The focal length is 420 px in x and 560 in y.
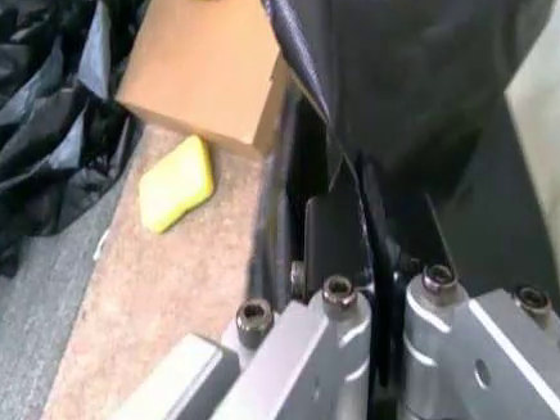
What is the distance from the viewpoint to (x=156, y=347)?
0.57 meters

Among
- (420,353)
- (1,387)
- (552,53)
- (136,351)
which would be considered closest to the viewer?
(420,353)

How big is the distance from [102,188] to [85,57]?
0.16 m

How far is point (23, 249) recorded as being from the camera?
77.3 cm

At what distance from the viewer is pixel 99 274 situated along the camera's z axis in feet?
2.17

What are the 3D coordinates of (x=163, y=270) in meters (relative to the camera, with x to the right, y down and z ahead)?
(-0.159, 0.062, 0.599)

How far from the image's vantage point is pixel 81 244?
70.2 centimetres

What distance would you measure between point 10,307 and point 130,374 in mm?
315

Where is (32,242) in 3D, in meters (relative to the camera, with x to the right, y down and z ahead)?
(-0.431, 0.041, 0.770)

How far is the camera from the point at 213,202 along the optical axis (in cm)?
58.4

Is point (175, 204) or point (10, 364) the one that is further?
point (10, 364)

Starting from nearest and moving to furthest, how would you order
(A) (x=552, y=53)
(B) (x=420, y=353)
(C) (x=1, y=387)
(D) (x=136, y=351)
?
(B) (x=420, y=353) < (A) (x=552, y=53) < (D) (x=136, y=351) < (C) (x=1, y=387)

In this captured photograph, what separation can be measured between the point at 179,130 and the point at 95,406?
305 millimetres

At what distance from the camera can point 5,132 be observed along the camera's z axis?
0.69 m

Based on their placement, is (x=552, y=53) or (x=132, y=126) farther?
(x=132, y=126)

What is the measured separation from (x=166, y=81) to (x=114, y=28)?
13.2cm

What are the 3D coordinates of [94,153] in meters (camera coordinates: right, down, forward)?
(-0.297, -0.069, 0.695)

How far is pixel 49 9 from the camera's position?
621 millimetres

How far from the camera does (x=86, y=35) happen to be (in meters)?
0.65

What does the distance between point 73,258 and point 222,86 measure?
348mm

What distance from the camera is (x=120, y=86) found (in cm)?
66.6

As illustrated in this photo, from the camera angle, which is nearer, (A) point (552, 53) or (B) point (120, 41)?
(A) point (552, 53)

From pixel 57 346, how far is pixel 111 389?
0.450 ft
